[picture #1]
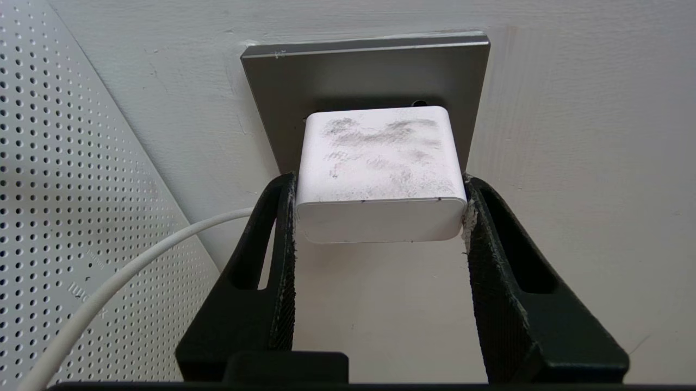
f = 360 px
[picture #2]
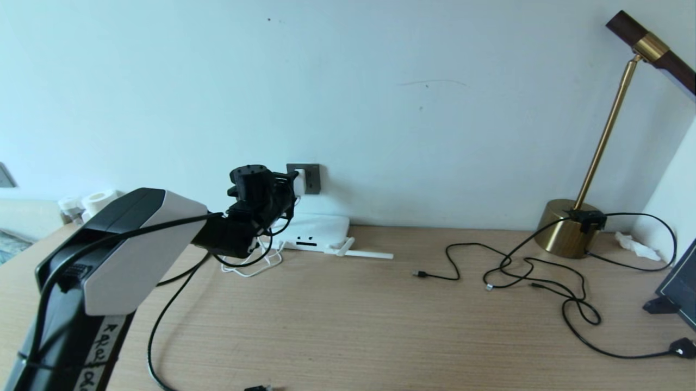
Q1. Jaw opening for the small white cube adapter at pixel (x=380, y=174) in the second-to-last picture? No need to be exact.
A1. Width-wise, the small white cube adapter at pixel (x=380, y=174) in the second-to-last picture comes in at 6cm.

